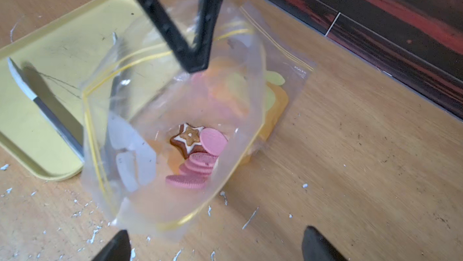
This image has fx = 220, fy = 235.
offset to the yellow tray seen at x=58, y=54, gripper frame (centimetres): 24.4 to the left, 1.1 up, 28.2 forward
